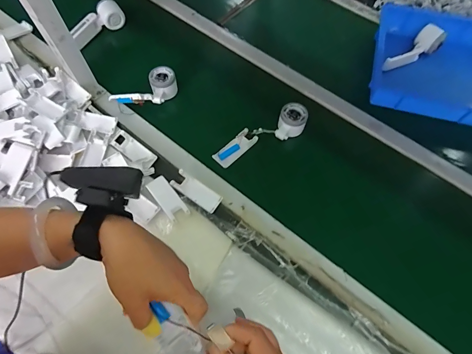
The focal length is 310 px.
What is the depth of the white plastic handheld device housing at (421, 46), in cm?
77.1
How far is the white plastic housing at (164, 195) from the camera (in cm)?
59.1
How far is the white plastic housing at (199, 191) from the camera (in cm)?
61.1
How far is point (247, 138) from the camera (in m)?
0.63
